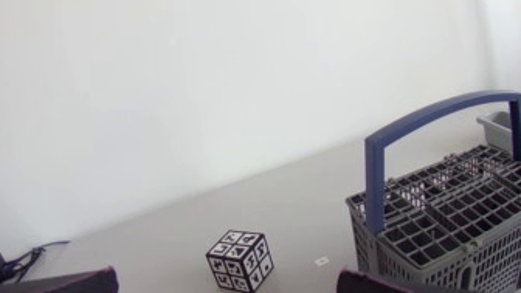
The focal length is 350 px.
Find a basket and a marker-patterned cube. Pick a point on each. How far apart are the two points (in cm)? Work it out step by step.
Basket: pixel (453, 231), depth ≈ 25.6 cm
Marker-patterned cube: pixel (239, 261), depth ≈ 43.7 cm
Gap across the image ≈ 18.6 cm
Depth gap = 43.7 − 25.6 = 18.1 cm
Total distance = √(gap across the image² + depth gap²) = √(18.6² + 18.1²) = 26.0 cm
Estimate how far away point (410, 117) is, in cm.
26.8
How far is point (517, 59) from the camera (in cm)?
84.1
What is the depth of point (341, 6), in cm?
72.0
